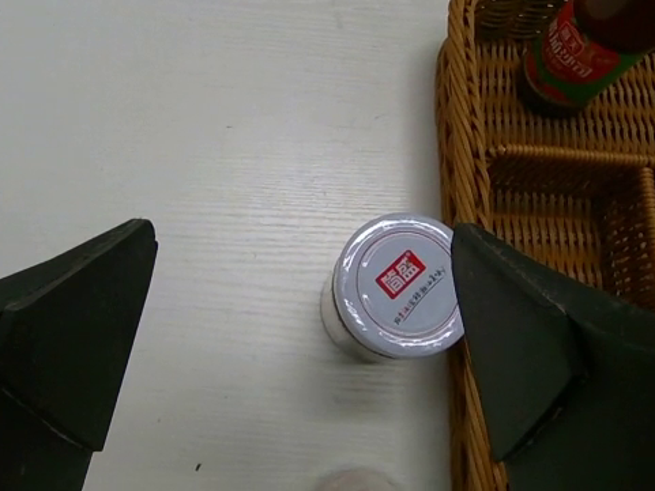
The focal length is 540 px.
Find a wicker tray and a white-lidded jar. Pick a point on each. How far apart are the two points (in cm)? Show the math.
Wicker tray: pixel (603, 192), depth ≈ 32.0 cm
White-lidded jar: pixel (388, 301), depth ≈ 22.0 cm
Gap across the image ≈ 14.9 cm
Depth gap = 32.0 − 22.0 = 10.0 cm
Distance = √(gap across the image² + depth gap²) = √(14.9² + 10.0²) = 17.9 cm
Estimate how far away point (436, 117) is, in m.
0.355
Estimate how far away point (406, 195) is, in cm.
33.7
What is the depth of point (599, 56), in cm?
28.6
